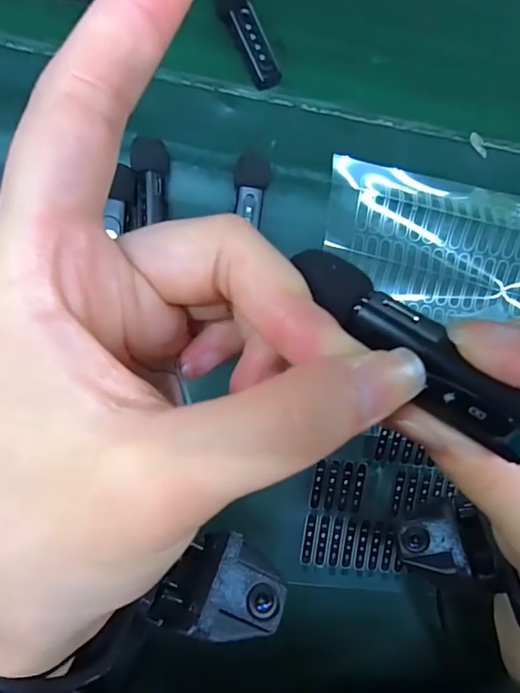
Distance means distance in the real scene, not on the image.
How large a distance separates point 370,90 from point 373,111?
0.013 meters

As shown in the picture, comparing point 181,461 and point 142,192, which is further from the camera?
point 142,192

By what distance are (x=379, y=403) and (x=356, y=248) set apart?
225mm

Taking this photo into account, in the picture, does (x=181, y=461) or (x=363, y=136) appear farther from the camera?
(x=363, y=136)

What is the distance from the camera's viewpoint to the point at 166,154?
0.289 metres

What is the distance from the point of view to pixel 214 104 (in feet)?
0.985

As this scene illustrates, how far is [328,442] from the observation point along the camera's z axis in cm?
8.4

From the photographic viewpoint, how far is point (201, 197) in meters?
0.301

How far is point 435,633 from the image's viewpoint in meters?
0.292

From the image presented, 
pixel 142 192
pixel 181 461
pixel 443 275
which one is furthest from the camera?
pixel 443 275

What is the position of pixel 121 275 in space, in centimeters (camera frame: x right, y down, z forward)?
(-2.7, -1.3, 9.6)

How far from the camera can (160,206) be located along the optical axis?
28.3 centimetres

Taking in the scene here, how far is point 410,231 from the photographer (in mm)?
304

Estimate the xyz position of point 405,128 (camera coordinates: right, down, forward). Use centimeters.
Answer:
(9.5, -14.1, 32.4)

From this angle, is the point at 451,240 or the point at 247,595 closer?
the point at 247,595

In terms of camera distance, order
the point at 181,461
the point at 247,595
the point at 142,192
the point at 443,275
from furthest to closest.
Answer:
1. the point at 443,275
2. the point at 142,192
3. the point at 247,595
4. the point at 181,461

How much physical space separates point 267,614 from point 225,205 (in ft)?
0.760

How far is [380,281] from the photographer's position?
0.306 m

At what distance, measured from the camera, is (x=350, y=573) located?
0.989 feet

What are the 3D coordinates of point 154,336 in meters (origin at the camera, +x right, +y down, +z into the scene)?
(-0.023, -0.002, 0.110)

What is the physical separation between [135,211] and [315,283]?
209 mm

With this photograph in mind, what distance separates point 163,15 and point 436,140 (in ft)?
0.884

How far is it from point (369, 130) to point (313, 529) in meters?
0.259
